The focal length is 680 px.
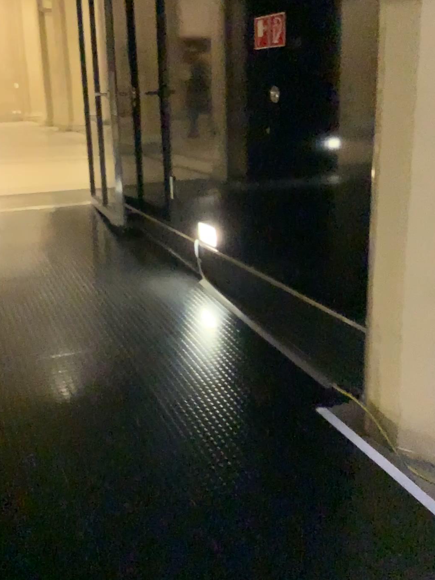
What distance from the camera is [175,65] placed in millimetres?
4584

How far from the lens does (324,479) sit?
2.47 meters

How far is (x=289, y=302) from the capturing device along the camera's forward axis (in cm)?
349

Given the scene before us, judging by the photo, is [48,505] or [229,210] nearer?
[48,505]

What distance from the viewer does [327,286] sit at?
3.25m

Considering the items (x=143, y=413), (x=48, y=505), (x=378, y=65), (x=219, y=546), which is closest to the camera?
(x=219, y=546)

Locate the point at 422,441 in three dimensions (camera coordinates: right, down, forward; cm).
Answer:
(83, 61, 278)

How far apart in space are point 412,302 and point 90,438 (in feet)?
4.53

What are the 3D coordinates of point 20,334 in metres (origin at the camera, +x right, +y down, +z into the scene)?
(-1.06, 0.24, 3.62)

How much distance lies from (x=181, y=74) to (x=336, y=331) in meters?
2.33

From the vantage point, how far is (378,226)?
2.69 meters

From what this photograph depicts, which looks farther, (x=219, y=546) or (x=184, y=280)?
(x=184, y=280)

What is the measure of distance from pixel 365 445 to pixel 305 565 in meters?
0.73

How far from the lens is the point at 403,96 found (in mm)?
2468

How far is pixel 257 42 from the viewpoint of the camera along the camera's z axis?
341cm

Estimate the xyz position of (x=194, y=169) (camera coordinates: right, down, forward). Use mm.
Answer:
(-160, -838, 4680)

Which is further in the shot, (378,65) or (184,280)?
(184,280)

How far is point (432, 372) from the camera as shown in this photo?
2.68 meters

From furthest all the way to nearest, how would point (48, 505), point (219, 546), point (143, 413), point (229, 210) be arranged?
1. point (229, 210)
2. point (143, 413)
3. point (48, 505)
4. point (219, 546)

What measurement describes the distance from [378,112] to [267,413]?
4.30 feet

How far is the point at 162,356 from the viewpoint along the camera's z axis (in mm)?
3432

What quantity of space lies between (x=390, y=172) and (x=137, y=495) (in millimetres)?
1510

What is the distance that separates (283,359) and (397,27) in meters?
1.66
